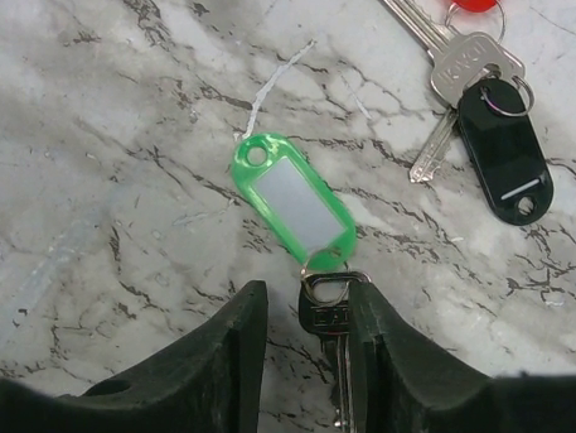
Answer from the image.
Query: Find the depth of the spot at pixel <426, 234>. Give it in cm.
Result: about 15.8 cm
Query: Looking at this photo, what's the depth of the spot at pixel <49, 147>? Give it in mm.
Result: about 159 mm
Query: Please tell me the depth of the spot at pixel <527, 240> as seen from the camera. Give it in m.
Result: about 0.158 m
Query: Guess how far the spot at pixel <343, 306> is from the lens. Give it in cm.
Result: about 15.3 cm
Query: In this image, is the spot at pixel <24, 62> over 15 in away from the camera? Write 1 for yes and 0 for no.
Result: 0
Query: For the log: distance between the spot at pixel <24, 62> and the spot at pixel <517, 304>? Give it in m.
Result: about 0.174 m
